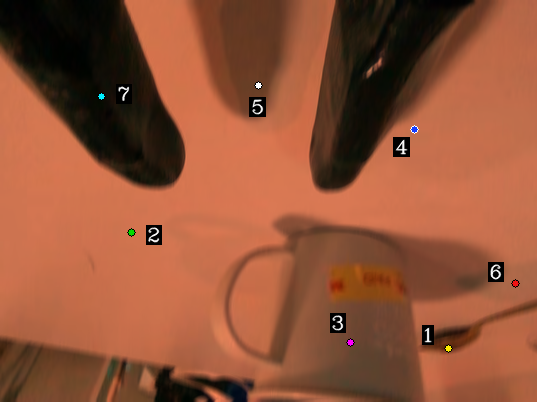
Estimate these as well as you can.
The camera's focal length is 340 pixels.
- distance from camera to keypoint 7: 6 cm
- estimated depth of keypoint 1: 29 cm
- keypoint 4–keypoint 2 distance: 17 cm
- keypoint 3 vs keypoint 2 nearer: keypoint 3
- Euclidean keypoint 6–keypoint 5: 19 cm
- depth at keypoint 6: 19 cm
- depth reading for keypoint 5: 11 cm
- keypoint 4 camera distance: 12 cm
